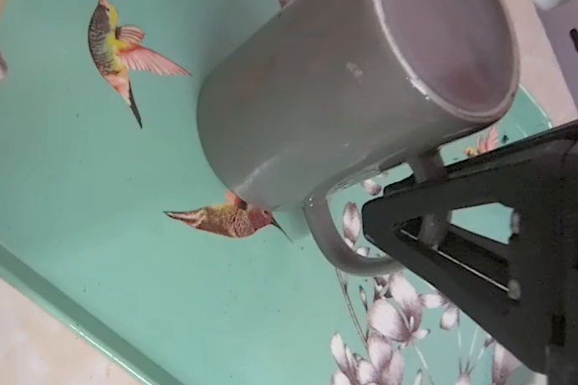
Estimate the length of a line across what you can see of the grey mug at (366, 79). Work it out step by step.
Physical span ≈ 7.9 cm
Opposite edges: (277, 15), (450, 140)
Apparent span = √((450 − 277)² + (140 − 15)²) = 213 px
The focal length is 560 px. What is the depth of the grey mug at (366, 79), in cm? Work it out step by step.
Depth = focal length × physical span ÷ apparent span = 560 × 7.9 ÷ 213 = 20.8 cm
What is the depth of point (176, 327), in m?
0.241
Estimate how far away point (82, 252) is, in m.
0.227
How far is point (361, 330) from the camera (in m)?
0.291
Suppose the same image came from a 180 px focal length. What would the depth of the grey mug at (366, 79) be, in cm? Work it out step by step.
Depth = focal length × physical span ÷ apparent span = 180 × 7.9 ÷ 213 = 6.7 cm
